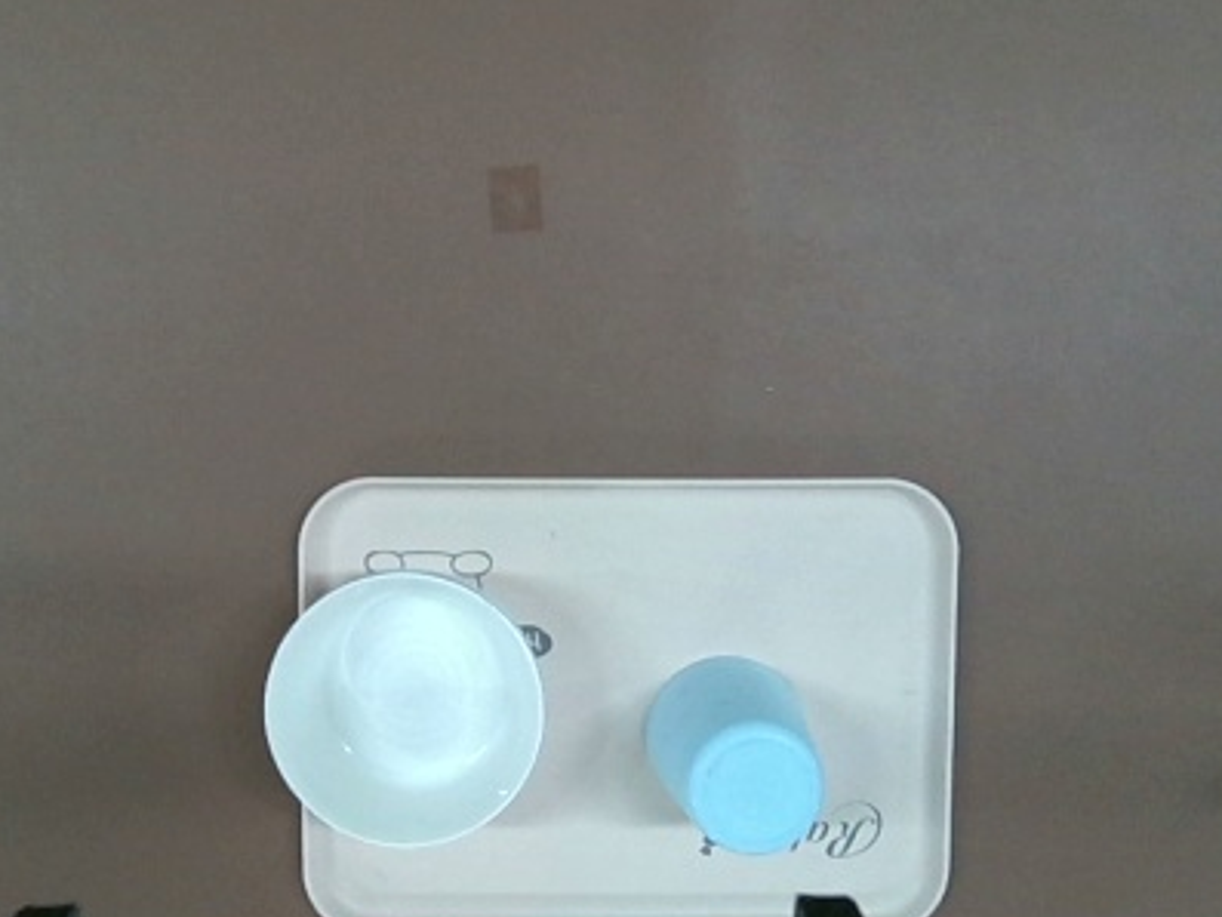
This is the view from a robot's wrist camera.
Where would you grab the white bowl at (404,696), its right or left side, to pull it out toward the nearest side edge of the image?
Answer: left
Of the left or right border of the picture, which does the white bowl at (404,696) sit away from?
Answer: right
